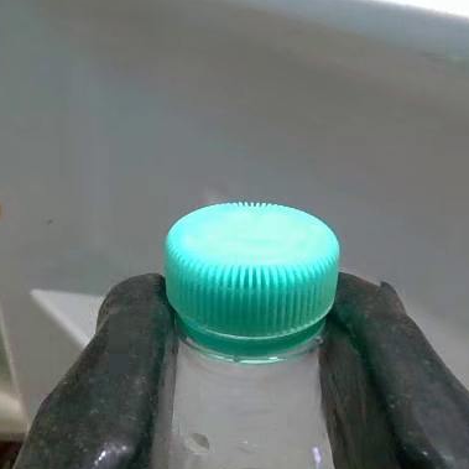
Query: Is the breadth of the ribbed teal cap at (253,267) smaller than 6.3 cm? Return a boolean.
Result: true
